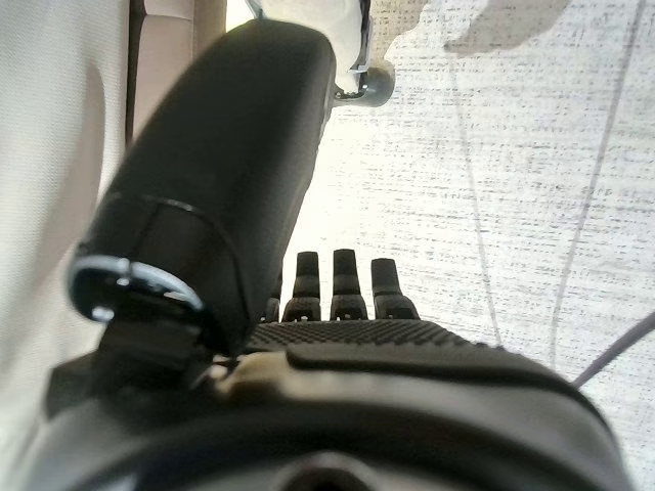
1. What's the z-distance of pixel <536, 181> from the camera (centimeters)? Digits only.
49.2
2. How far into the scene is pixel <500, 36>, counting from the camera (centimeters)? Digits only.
45.3
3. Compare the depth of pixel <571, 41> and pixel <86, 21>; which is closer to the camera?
pixel <86, 21>
